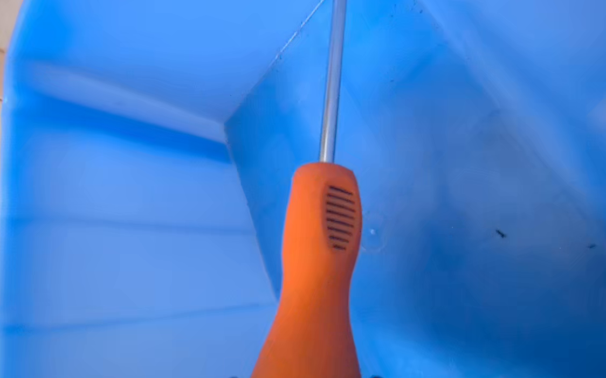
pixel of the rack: Not visible
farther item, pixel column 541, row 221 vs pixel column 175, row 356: Pixel column 175, row 356
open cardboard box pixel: Not visible
